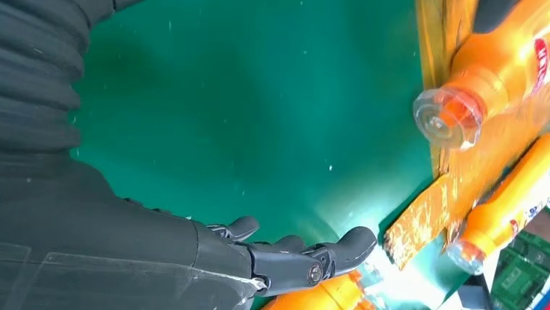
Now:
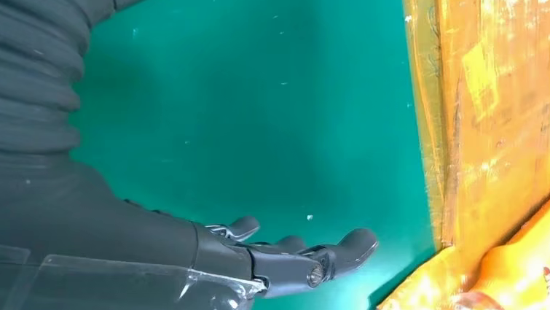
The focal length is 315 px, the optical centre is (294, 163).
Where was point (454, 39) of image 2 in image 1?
out of view
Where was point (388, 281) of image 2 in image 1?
[394, 209]
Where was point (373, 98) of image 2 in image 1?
[383, 52]
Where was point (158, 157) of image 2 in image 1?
[202, 138]
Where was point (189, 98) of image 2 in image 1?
[224, 80]
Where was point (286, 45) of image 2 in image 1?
[306, 14]
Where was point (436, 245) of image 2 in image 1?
[434, 174]
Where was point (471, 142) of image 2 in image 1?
hidden
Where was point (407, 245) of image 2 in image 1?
[410, 179]
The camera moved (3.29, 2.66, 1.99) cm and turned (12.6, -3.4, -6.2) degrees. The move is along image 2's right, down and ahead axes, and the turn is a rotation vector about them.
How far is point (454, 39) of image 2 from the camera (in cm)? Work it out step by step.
Same point in image 1: out of view, so can't triangulate
Depth ≈ 25.8 cm
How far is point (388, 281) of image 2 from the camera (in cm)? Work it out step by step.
Same point in image 1: (394, 209)
Lens distortion: small
Without the rotation = (394, 209) rotated by (-12.6, 3.4, 6.2) degrees = (412, 298)
Parallax in x = 412 - 388 = 24 px
Pixels from centre = 412 - 294 = 118 px
Depth = (focal length * move right - pixels from centre * move ahead) / parallax = (315 * 3.29 - 118 * 1.99) / 24 = (1036.35 - 234.82) / 24 = 801.53 / 24 = 33.4 cm
